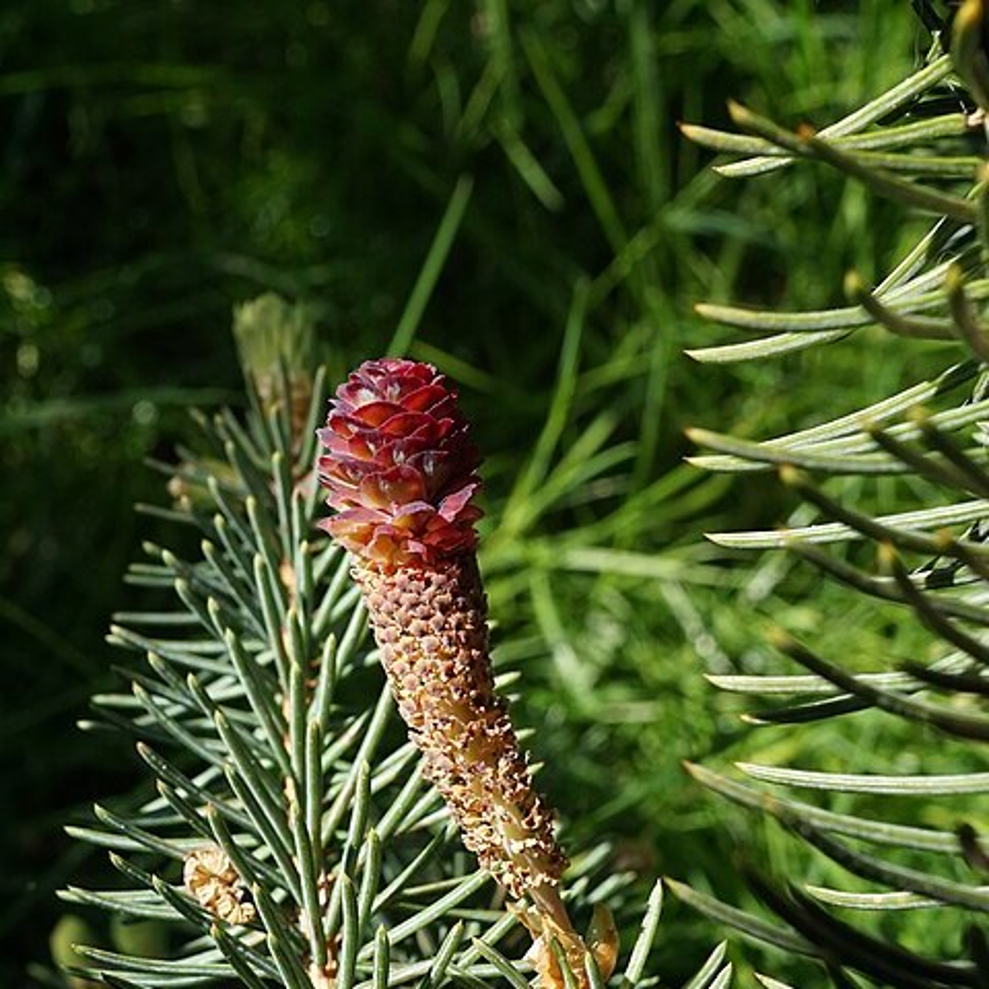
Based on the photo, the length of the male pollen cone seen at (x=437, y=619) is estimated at 4.0 cm.
